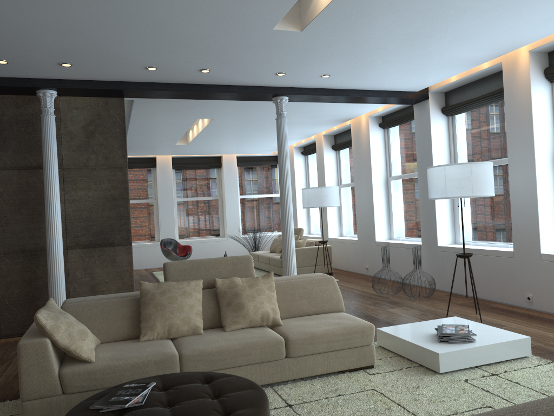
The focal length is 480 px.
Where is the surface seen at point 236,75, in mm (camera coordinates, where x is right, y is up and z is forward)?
(-494, 1605, 5797)

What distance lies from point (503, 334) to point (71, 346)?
3371 mm

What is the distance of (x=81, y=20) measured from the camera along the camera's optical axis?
13.1ft

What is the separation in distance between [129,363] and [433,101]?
589 cm

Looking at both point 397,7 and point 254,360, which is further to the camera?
point 397,7

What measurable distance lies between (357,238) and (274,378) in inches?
262

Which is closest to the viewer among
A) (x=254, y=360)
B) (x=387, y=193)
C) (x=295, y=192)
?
(x=254, y=360)

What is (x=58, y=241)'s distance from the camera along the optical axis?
5.64m

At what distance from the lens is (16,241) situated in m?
5.76

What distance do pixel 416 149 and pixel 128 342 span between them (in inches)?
218

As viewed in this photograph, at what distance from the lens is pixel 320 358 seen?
12.1 feet

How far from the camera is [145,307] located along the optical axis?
12.3 feet

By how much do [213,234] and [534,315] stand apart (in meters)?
9.60

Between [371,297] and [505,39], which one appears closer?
[505,39]

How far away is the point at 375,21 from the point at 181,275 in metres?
2.85

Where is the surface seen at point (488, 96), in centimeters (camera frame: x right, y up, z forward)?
(281, 148, 638)

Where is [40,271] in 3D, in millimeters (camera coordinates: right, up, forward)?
(-2877, -766, 5831)

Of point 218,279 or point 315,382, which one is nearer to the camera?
point 315,382

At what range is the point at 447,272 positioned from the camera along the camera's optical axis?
277 inches

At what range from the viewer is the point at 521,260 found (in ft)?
18.9

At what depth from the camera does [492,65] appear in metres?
6.04

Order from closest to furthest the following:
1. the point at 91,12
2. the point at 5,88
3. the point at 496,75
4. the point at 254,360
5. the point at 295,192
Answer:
the point at 254,360, the point at 91,12, the point at 5,88, the point at 496,75, the point at 295,192

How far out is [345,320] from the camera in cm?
398
